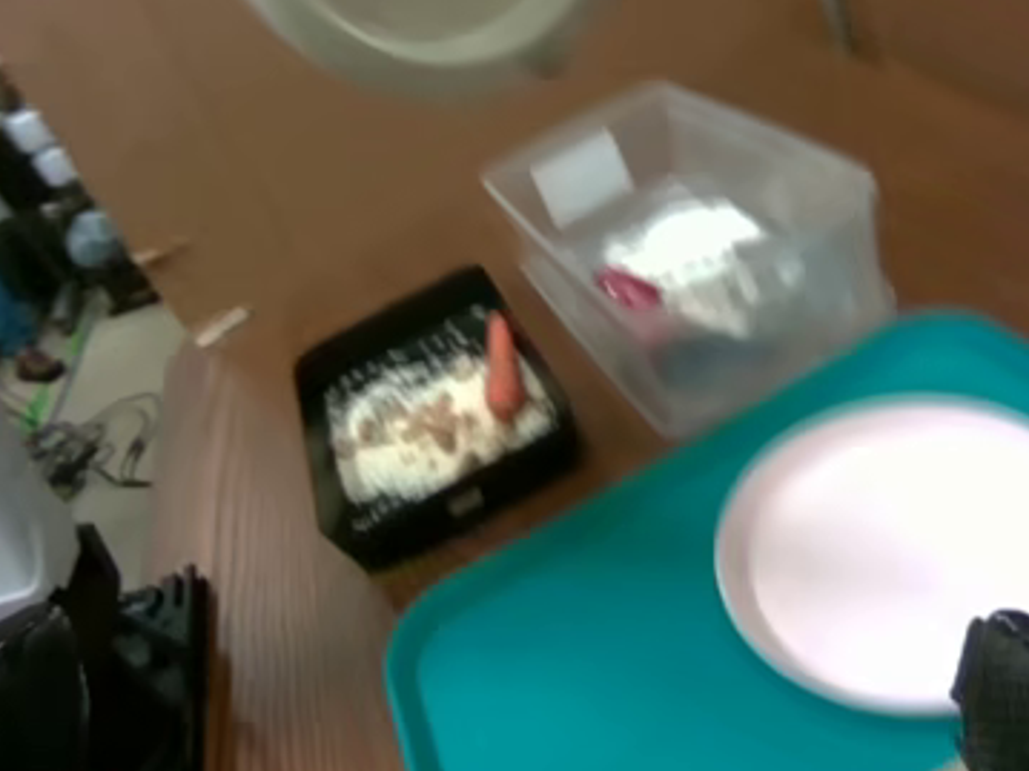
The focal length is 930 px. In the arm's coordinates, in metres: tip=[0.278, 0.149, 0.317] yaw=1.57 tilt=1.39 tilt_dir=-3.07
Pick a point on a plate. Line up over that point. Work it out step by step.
Plate: at (921, 517)
Where the gripper would land: below the image
Gap right in the image ~ 0.091 m
Gap up in the image ~ 0.272 m
Image right, in the arm's axes = (cos(yaw), sin(yaw)) = (cos(1.57), sin(1.57)) = (0.001, 1.000)
Image up, in the arm's axes = (-sin(yaw), cos(yaw)) = (-1.000, 0.001)
Move = gap right * image right + gap up * image up = 0.091 * (0.001, 1.000) + 0.272 * (-1.000, 0.001) = (-0.272, 0.091) m
Target = tip + move = (0.278, 0.149) + (-0.272, 0.091) = (0.006, 0.240) m
Length of the move = sqrt((-0.272)**2 + 0.091**2) = 0.287 m
Lined up to begin with (within 0.02 m)? 0.287 >= 0.02, so no
